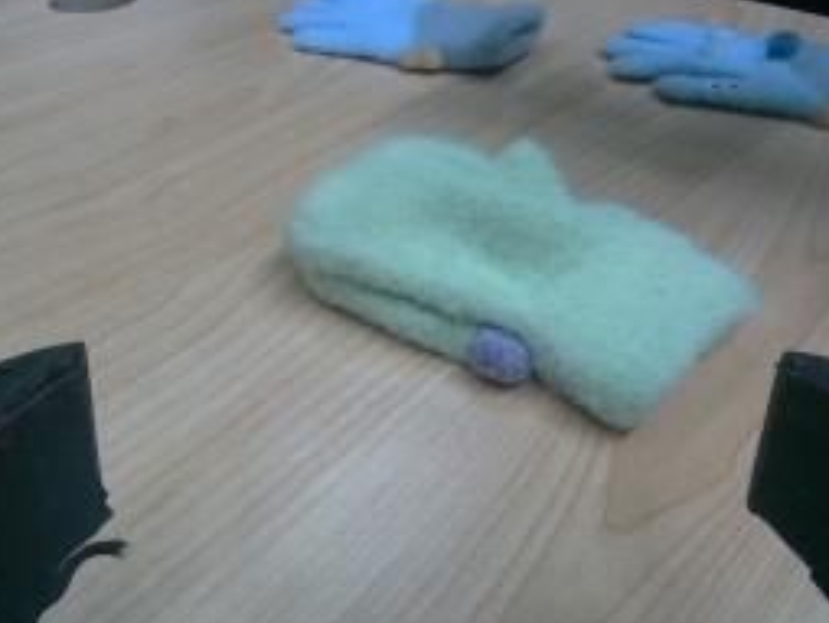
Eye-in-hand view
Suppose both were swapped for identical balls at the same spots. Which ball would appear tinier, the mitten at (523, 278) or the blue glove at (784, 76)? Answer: The blue glove.
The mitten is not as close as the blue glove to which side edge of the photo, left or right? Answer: Right.
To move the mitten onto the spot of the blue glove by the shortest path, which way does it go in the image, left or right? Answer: Right.
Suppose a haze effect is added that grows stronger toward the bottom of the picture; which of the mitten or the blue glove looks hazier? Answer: The mitten.
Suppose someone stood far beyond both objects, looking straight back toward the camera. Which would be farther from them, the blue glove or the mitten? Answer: The mitten.
